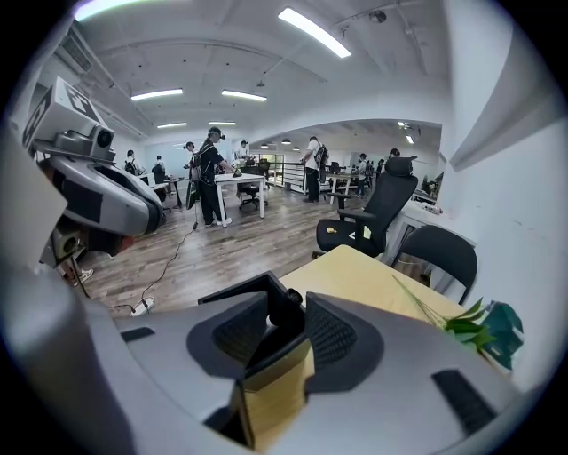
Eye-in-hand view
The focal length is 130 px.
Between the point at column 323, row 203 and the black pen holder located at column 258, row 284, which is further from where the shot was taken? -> the point at column 323, row 203
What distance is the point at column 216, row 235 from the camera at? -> approximately 1.96 meters
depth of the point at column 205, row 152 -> approximately 1.69 meters
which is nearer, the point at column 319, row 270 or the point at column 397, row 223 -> the point at column 319, row 270
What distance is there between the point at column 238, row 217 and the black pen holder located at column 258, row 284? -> approximately 2.65 meters
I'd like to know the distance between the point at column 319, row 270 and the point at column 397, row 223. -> approximately 0.88 meters
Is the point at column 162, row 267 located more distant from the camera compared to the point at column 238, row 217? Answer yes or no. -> no
